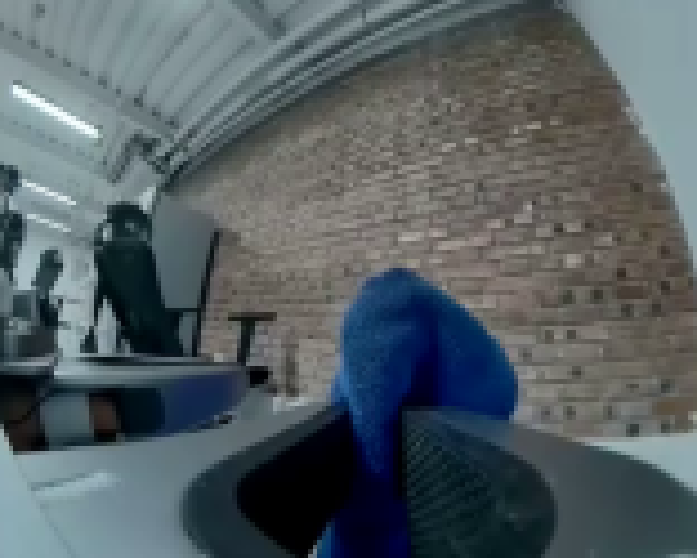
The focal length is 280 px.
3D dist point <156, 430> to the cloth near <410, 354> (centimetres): 11
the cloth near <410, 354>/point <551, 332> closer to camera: cloth near <410, 354>
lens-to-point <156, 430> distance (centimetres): 10
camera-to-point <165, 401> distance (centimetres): 11
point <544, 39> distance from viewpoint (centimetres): 87
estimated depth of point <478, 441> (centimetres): 7
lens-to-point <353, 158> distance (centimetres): 138
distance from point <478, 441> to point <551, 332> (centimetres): 89
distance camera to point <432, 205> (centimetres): 106
